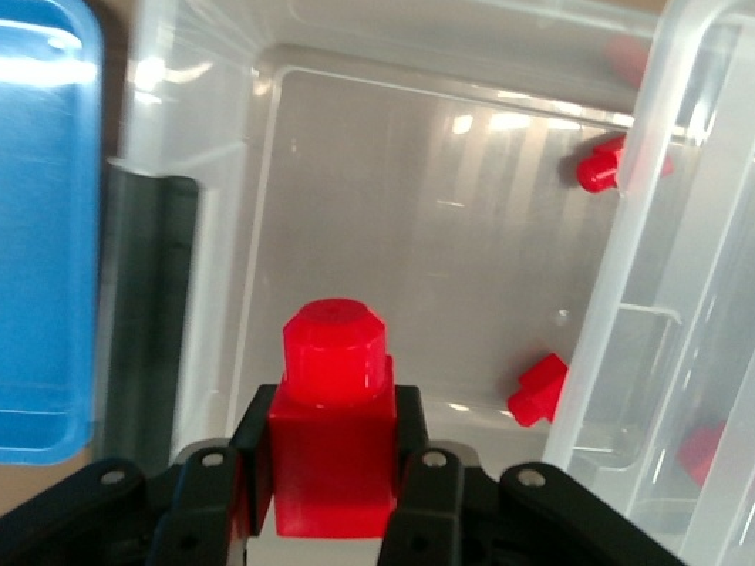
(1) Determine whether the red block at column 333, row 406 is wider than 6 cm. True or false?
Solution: false
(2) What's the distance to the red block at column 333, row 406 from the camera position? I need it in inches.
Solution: About 5.4 in from the camera.
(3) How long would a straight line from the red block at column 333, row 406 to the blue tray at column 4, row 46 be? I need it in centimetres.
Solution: About 36.3 cm.
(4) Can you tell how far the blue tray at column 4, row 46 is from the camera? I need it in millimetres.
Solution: Estimated at 361 mm.
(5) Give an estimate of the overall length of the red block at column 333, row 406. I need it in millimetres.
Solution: 60 mm or so.
